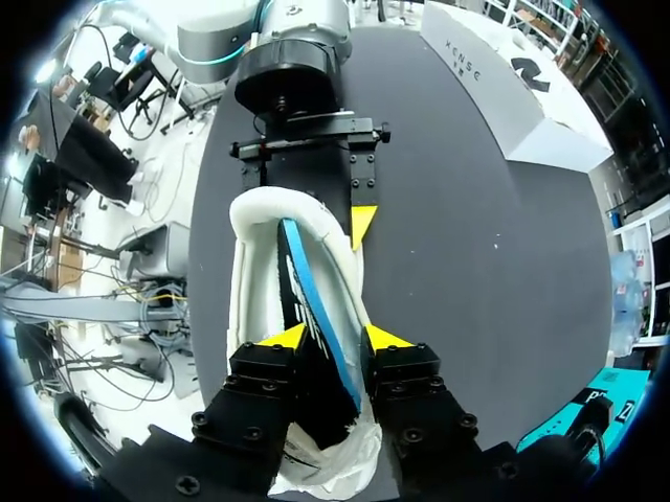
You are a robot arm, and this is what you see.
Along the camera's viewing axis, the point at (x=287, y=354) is 82 mm out.
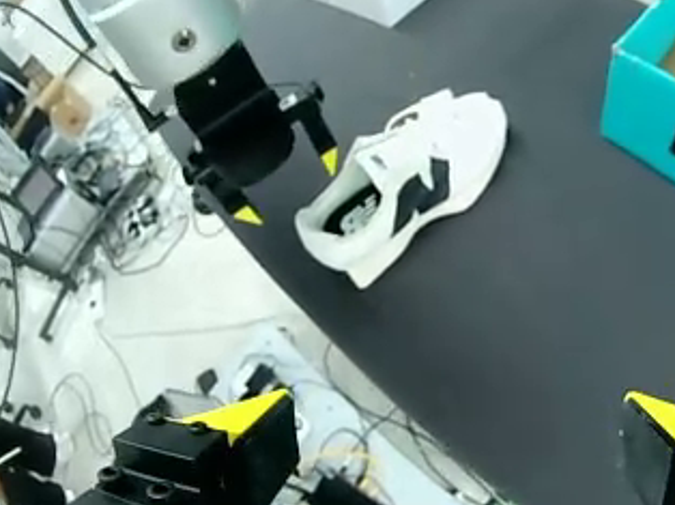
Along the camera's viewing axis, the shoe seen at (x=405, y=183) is 475 mm out.
